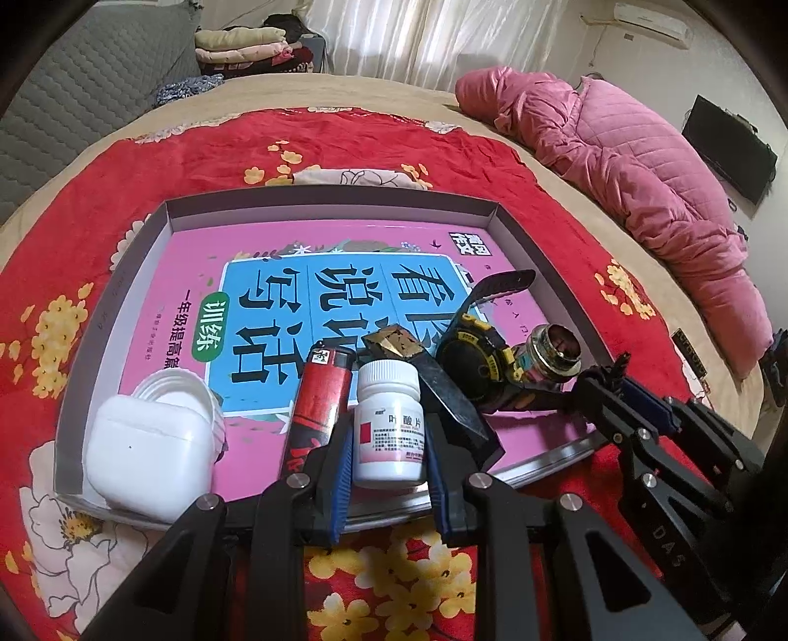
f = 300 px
the pink book at (344, 246) is the destination; in depth from the camera, the white pill bottle at (388, 419) goes farther
Taking the black-and-yellow watch at (475, 362) as reference, the white earbud case at (147, 458) appears on the left side in the photo.
depth from camera, the white cap at (172, 394) vs the white earbud case at (147, 458): farther
The horizontal direction the black-and-yellow watch at (475, 362) must move in the image to reach the pink book at (344, 246) is left.
In camera directions, the black-and-yellow watch at (475, 362) must be moved to the white cap at (172, 394) by 14.0 cm left, 1.6 cm down and 1.5 cm back.
Pushing the white earbud case at (147, 458) to the red lighter at (323, 394) moves it, in depth from the camera, farther
In the frame, the shallow grey box at (170, 210) relative to the red lighter at (323, 394) is on the left.
Left/right direction to push the white pill bottle at (388, 419) to the white earbud case at (147, 458): left.
